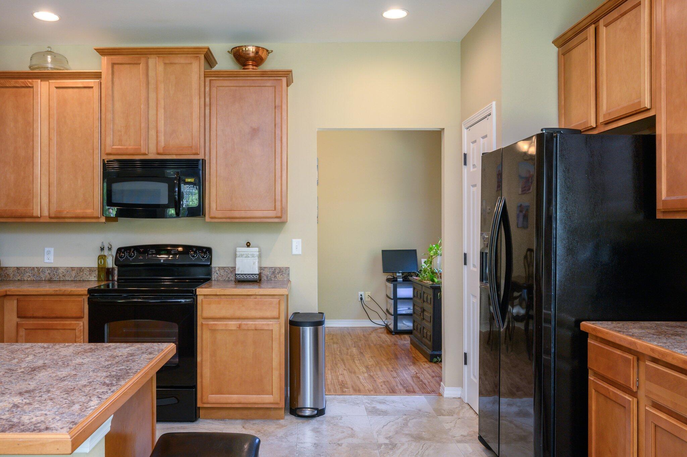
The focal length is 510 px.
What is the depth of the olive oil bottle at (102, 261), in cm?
403.0
